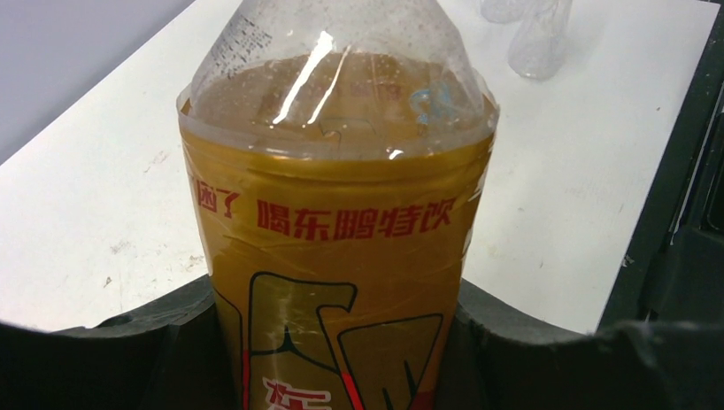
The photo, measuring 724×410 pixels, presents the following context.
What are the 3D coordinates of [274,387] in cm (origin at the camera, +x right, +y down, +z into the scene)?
(-1.9, 4.0, 8.3)

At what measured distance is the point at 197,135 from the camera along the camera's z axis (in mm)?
63

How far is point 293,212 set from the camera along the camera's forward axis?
61 mm

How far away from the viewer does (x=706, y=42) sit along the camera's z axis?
44.6 centimetres

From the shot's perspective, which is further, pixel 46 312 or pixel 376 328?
pixel 46 312

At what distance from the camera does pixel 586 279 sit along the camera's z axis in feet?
1.092

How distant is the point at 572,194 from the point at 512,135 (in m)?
0.087

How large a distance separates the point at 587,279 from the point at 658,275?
0.058 m

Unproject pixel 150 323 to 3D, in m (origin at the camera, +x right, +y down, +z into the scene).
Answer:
(-0.040, 0.022, 0.071)

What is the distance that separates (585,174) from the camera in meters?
0.382

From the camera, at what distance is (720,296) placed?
31.0 centimetres

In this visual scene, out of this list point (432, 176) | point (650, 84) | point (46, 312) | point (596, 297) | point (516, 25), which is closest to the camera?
point (432, 176)

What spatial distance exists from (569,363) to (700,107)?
0.501 m

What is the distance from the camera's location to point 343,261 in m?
0.066

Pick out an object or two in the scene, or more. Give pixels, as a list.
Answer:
- clear colourless bottle [540, 38]

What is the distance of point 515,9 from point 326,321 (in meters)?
0.546

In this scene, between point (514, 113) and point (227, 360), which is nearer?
point (227, 360)

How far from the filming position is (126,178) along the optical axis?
1.511 feet
